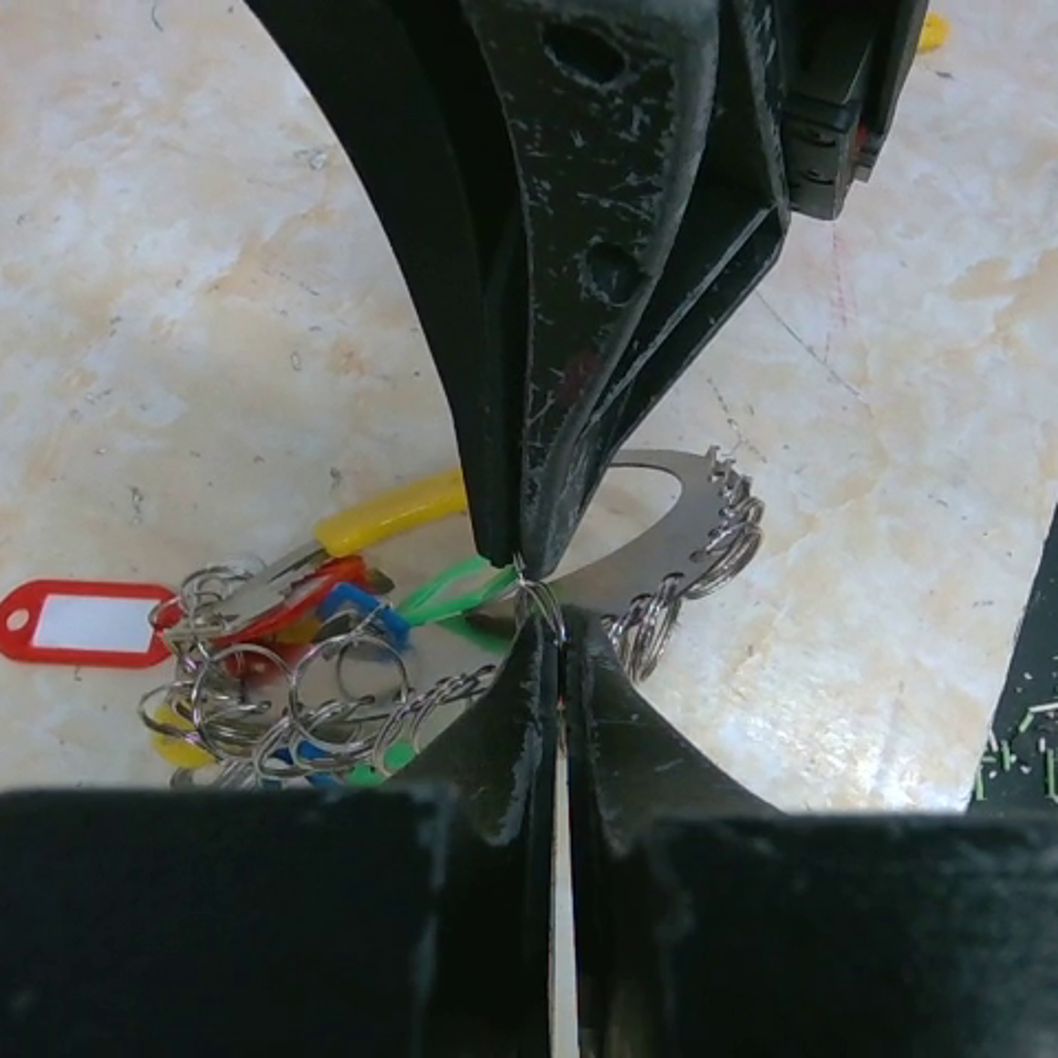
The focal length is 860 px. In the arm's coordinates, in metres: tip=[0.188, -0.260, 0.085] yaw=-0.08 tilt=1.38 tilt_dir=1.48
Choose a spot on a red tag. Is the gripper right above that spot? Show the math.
Red tag: pixel (49, 622)
Where the gripper would land: (562, 749)
Error right in the picture ≈ -0.131 m
Error up in the picture ≈ 0.029 m
Picture right, in the arm's axes = (cos(yaw), sin(yaw)) = (cos(-0.08), sin(-0.08)) = (0.997, -0.080)
Picture up, in the arm's axes = (-sin(yaw), cos(yaw)) = (0.080, 0.997)
Move = error right * picture right + error up * picture up = -0.131 * (0.997, -0.080) + 0.029 * (0.080, 0.997) = (-0.128, 0.039) m
Goal = tip + move = (0.188, -0.260) + (-0.128, 0.039) = (0.060, -0.221) m
Distance to move = sqrt((-0.128)^2 + 0.039^2) = 0.134 m
Lined up (within 0.02 m)? 0.134 >= 0.02, so no
